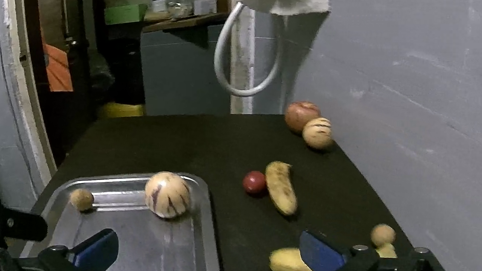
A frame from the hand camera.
How wide does the hand have to open to take the smaller banana at pixel <281, 193>?
Answer:
1.1 in
